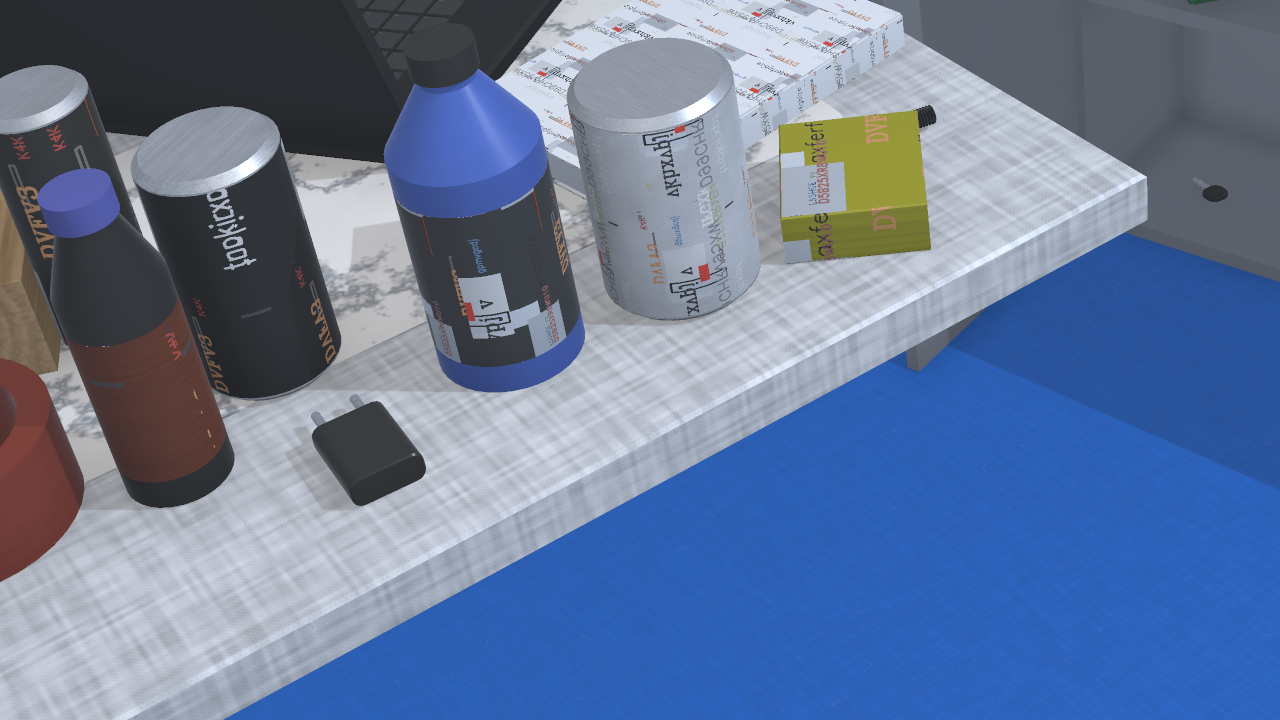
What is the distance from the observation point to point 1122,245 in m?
2.385

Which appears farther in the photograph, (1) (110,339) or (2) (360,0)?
(2) (360,0)

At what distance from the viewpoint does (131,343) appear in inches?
35.84

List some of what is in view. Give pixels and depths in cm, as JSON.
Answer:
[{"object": "plug", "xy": [367, 451], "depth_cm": 95.1}]

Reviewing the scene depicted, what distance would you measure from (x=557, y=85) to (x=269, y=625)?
37.1 cm

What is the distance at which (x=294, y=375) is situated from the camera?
3.297ft

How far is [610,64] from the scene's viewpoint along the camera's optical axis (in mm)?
985

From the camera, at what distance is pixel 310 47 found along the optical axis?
108.5cm

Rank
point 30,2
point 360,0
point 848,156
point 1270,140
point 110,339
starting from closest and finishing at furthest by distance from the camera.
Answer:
point 110,339, point 848,156, point 30,2, point 360,0, point 1270,140

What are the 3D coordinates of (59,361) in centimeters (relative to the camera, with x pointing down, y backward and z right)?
(0.1, -106.2, -27.8)

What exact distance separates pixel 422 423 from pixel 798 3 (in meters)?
0.343

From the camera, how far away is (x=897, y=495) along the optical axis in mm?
2136

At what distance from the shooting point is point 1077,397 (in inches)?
86.85

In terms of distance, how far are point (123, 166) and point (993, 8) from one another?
3.817 feet

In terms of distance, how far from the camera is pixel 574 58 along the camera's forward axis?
117.0 centimetres

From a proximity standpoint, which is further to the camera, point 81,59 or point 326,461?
point 81,59

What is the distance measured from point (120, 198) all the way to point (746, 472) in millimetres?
1233

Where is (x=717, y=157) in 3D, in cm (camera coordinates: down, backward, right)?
(-8.8, -96.7, 3.4)
